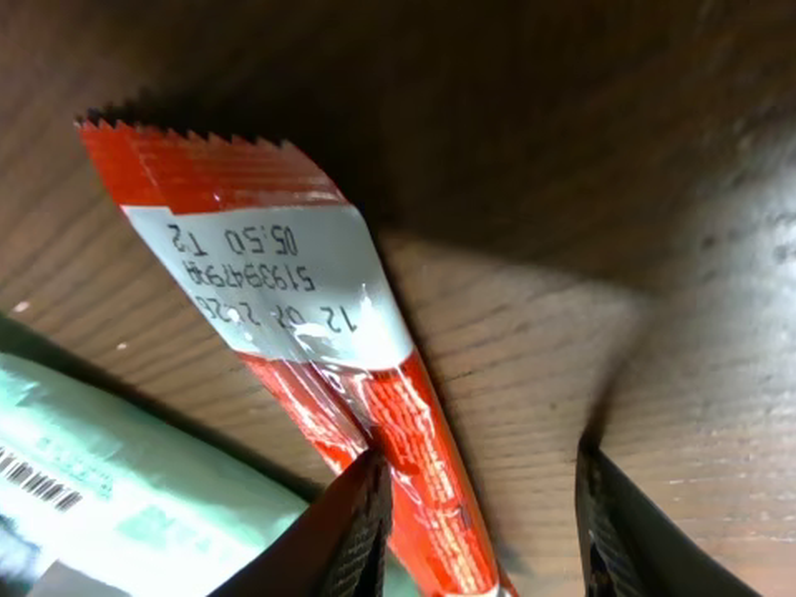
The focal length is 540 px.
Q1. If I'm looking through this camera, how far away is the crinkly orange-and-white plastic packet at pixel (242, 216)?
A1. approx. 6.2 centimeters

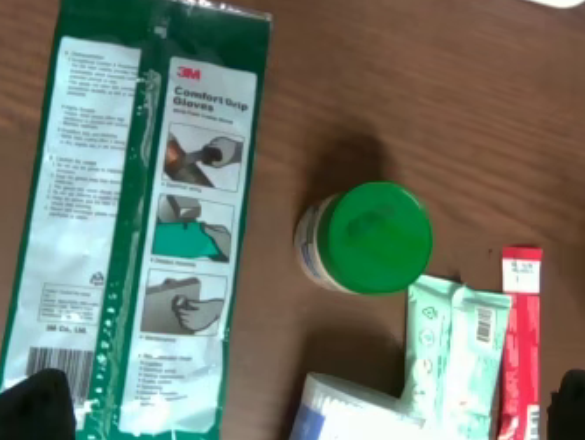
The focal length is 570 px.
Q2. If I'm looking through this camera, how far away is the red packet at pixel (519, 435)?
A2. approx. 41.9 centimeters

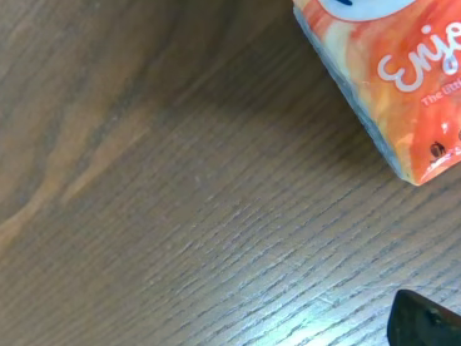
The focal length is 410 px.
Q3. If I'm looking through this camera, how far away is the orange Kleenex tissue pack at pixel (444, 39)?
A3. approx. 11.0 centimeters

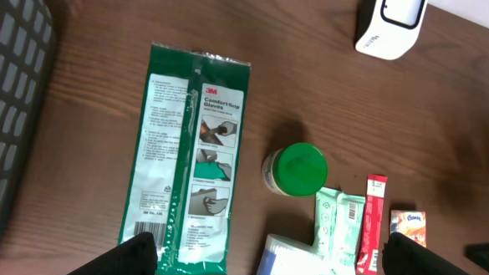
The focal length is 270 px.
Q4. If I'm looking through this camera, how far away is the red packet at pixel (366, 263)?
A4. approx. 41.9 centimeters

